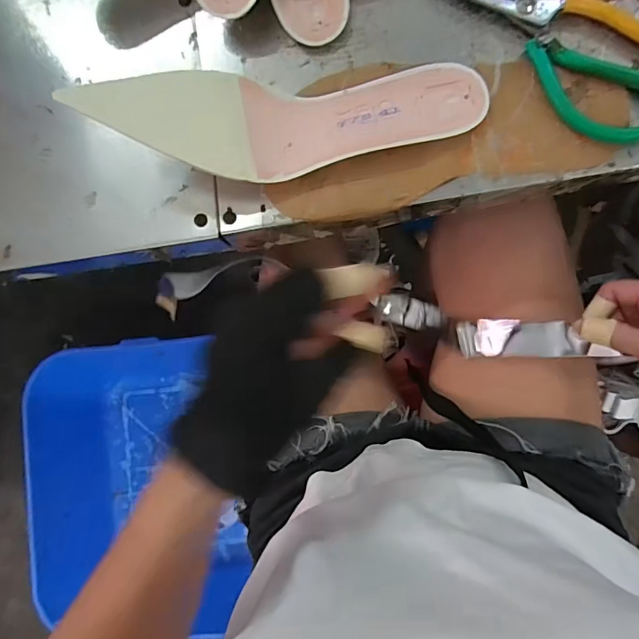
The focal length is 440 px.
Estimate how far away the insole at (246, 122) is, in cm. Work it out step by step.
Opposite edges: (56, 101), (488, 88)
Real span ≈ 29.4 cm
Span in pixels = √((488 - 56)² + (101 - 88)²) = 432 px
Depth = focal length × real span / span in pixels = 440 × 29.4 / 432 = 29.9 cm
